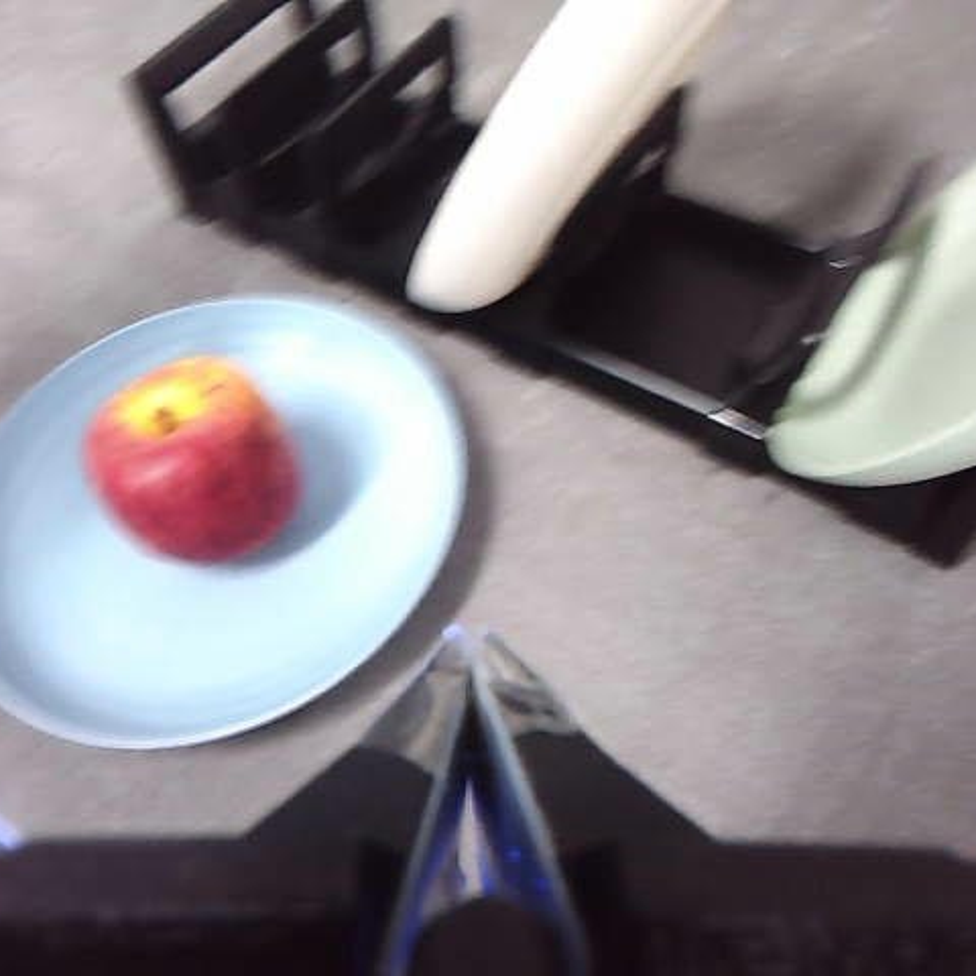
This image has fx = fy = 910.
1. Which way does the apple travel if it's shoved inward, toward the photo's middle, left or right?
Right.
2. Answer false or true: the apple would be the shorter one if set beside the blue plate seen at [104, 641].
True.
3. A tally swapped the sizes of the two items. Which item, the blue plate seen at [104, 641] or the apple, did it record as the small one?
The blue plate.
